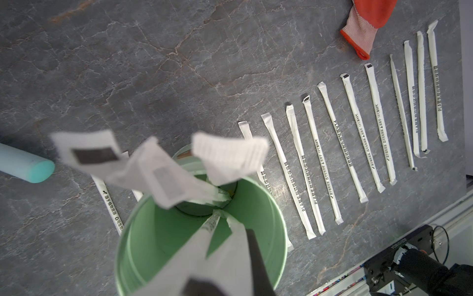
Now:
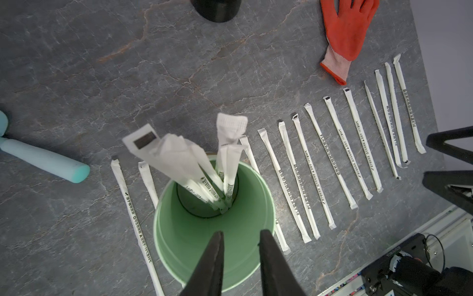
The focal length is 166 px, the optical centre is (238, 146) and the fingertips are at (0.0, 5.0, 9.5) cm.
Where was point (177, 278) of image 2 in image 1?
out of view
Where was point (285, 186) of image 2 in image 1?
[291, 180]
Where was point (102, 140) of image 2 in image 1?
[68, 128]
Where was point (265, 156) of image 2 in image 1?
[269, 146]
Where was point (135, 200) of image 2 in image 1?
[117, 198]
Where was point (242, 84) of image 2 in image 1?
[242, 56]
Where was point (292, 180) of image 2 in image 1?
[298, 172]
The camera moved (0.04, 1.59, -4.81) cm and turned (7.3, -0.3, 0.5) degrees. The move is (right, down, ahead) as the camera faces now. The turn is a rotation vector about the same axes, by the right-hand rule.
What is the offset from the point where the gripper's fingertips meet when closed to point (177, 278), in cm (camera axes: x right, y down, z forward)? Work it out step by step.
Match in image 1: out of view, so can't triangulate
Estimated depth ≈ 13.2 cm
Right of the camera ≈ -4.9 cm
Down from the camera ≈ 9.8 cm
Offset = (right, down, depth) - fingertips = (-4.9, 9.8, 13.2) - (0.0, 5.0, 9.5) = (-4.9, 4.8, 3.7) cm
Is that point where the fingertips would close? no
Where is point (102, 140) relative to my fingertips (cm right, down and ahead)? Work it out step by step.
Match in image 1: (68, 128)
Lens distortion: small
With the camera's turn undone = (68, 128) rotated by (-7.3, 0.3, -0.5) degrees = (71, 151)
Disparity in x = 71 - 102 = -31 px
Pixels from centre = 71 - 238 = -167 px
Depth = (focal length · move right - pixels from centre · move ahead) / disparity = (166 · 0.04 - (-167) · (-4.81)) / (-31) = (6.64 - 803.27) / (-31) = -796.63 / (-31) = 25.7 cm
Right of the camera ≈ -21.1 cm
Down from the camera ≈ -0.7 cm
Offset = (right, down, depth) - fingertips = (-21.1, -0.7, 25.7) - (0.0, 5.0, 9.5) = (-21.1, -5.7, 16.2) cm
Is that point where the fingertips would close? no
